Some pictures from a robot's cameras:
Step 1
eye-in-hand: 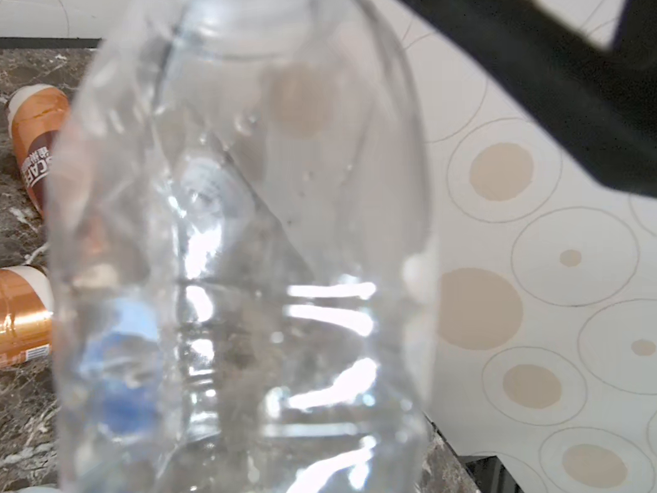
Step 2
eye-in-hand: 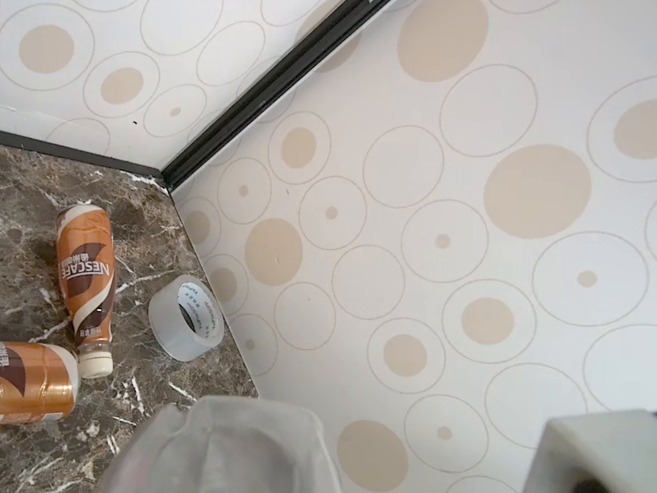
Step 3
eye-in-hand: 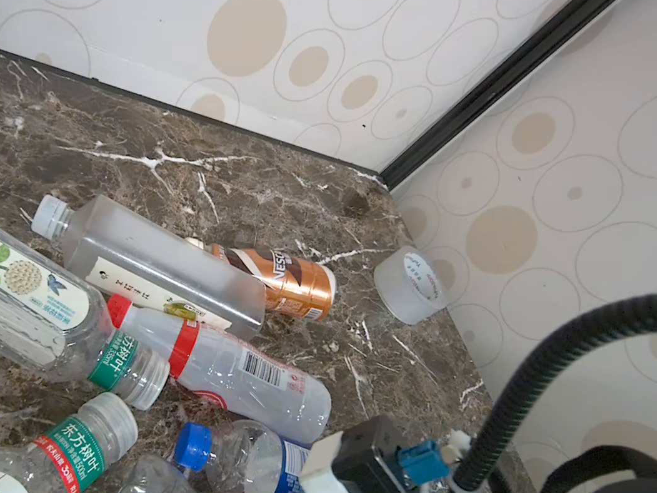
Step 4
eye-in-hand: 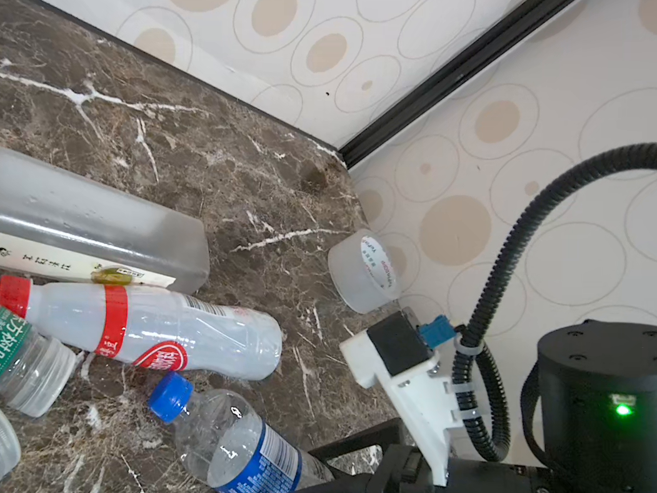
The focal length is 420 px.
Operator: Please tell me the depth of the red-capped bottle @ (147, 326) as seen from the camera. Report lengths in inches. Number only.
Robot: 9.8
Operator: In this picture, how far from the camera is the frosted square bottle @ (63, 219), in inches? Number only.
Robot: 8.9
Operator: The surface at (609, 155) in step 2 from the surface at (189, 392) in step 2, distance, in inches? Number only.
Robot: 21.6
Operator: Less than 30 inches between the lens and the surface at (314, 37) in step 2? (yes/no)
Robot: yes
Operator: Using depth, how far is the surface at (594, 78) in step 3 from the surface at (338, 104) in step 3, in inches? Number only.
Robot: 13.8
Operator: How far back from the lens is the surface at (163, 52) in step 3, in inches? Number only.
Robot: 20.2
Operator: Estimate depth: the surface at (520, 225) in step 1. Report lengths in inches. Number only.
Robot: 21.1
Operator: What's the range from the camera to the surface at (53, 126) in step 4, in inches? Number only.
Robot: 12.4
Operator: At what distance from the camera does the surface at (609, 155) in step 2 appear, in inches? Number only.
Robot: 23.0
